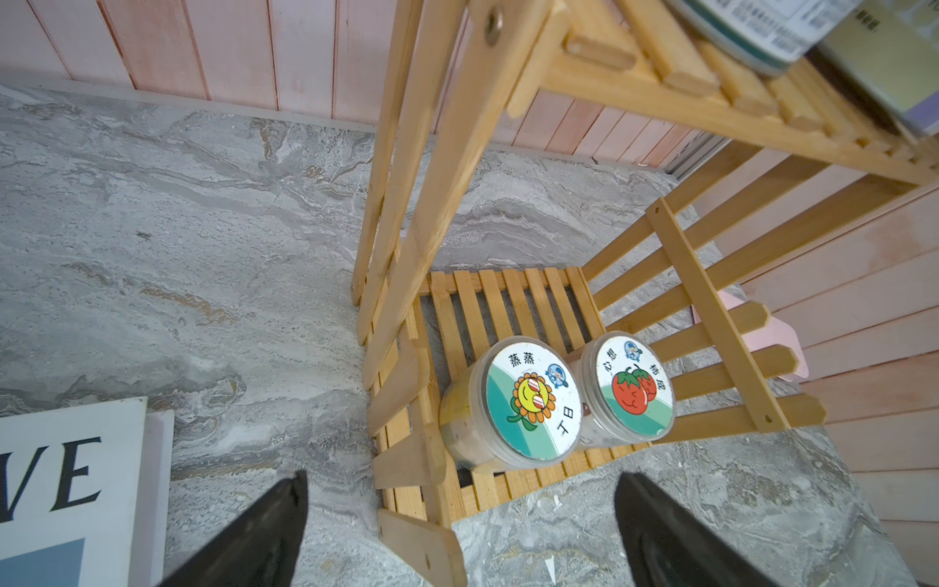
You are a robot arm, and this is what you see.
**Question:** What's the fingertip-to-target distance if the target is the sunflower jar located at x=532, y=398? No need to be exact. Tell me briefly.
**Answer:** Around 0.14m, I'd say.

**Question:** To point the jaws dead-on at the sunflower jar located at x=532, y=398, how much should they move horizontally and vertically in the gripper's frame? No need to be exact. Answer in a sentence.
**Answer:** It's 0.05m to the right and 0.07m down.

